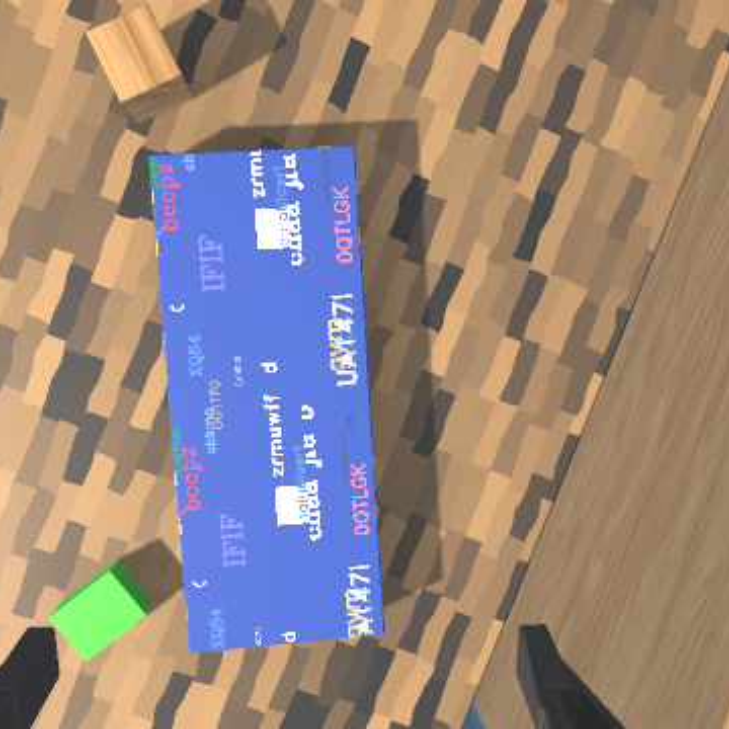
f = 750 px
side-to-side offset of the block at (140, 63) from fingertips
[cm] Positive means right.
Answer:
-6.3
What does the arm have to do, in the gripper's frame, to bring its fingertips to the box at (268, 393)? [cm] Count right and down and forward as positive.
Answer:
[-1.9, -0.2, 15.9]
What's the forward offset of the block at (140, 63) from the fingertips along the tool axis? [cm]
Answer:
16.9
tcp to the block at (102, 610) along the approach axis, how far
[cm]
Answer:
14.7
